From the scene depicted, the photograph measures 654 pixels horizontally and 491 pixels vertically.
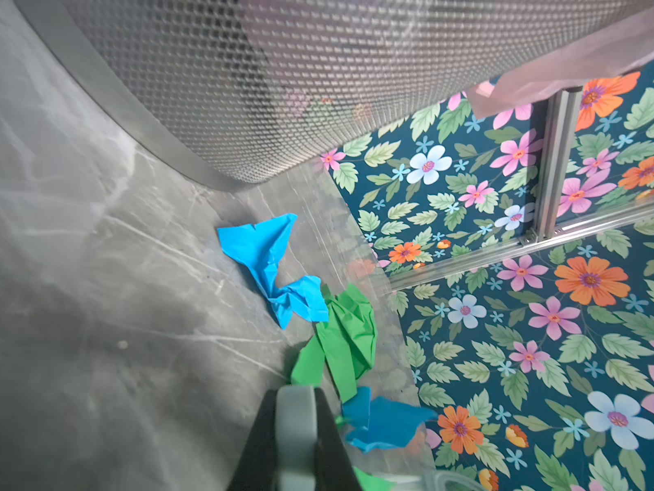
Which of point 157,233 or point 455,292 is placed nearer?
point 157,233

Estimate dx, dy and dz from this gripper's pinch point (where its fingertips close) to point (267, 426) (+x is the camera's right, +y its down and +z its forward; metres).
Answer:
(-0.005, -0.006, -0.020)

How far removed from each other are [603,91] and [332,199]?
19.05 inches

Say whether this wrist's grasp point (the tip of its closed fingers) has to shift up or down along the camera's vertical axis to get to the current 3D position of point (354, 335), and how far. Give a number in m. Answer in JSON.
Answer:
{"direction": "down", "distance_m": 0.028}

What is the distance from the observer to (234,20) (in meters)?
0.105

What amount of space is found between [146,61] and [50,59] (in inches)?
1.48

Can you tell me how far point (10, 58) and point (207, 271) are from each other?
0.349 feet

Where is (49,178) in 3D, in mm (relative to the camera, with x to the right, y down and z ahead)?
(-98, -22, 86)

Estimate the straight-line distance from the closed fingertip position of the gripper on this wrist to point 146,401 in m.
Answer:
0.055

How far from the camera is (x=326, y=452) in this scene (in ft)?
0.217

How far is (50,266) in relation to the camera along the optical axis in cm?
7.9

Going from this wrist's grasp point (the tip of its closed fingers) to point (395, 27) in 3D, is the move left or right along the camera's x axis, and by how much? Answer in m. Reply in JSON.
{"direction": "right", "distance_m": 0.038}

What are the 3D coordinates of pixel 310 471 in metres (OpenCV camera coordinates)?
(-0.004, 0.052, 0.067)

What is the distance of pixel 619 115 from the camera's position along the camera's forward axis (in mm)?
556

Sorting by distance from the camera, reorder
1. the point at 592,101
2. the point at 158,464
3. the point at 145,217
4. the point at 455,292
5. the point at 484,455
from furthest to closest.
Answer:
the point at 455,292 → the point at 484,455 → the point at 592,101 → the point at 145,217 → the point at 158,464

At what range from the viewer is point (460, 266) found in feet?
2.710

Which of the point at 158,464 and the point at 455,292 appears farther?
the point at 455,292

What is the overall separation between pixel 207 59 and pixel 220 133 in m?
0.032

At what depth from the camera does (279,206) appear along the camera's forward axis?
0.866ft

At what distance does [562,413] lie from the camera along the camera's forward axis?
61.2 centimetres

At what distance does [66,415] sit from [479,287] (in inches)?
34.49

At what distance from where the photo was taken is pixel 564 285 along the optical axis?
723mm

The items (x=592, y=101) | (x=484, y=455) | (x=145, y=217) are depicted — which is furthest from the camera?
(x=484, y=455)

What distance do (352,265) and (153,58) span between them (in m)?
0.388

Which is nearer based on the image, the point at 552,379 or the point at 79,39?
the point at 79,39

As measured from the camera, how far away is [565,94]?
0.485 m

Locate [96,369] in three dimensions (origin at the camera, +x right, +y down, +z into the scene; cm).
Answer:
(-7.7, 3.8, 8.2)
